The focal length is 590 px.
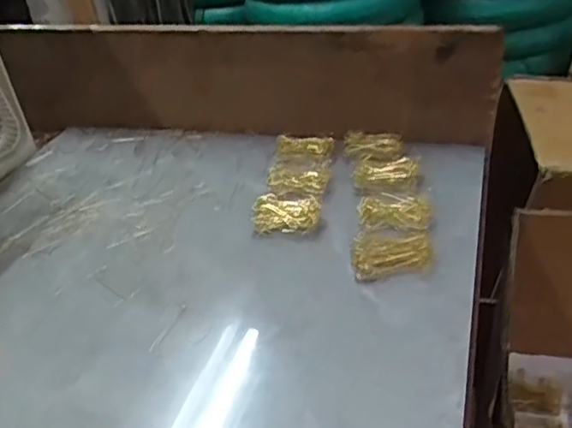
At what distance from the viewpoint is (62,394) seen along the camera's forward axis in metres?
0.462

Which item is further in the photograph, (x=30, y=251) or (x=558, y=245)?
(x=558, y=245)

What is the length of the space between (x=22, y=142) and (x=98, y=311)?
1.348 feet

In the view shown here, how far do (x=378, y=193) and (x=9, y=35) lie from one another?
59.3 cm

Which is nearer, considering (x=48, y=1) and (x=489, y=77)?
(x=489, y=77)

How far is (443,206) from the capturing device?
0.602 metres

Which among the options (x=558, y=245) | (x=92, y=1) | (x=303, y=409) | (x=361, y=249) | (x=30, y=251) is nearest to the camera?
(x=303, y=409)

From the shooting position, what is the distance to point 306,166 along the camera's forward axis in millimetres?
711

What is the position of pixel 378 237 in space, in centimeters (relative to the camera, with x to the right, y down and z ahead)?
(8.9, 2.3, 56.3)

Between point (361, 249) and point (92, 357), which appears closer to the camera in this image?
point (92, 357)

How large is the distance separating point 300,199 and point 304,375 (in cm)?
22.8

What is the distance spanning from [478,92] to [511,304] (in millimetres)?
290

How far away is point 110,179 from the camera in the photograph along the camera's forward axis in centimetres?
74.2

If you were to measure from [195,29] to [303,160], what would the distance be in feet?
0.712

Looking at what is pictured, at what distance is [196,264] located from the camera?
58.0cm

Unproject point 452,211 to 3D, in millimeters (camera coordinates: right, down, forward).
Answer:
(169, -3, 597)

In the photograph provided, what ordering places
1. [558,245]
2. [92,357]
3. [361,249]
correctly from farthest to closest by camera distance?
1. [558,245]
2. [361,249]
3. [92,357]

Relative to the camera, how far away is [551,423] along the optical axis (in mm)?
762

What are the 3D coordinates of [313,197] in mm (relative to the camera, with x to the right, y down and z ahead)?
(30, -18, 631)

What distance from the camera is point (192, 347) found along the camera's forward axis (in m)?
0.486

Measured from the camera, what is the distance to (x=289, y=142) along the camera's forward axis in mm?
742

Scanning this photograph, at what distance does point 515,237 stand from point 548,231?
1.50 inches

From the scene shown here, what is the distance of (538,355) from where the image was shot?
834mm
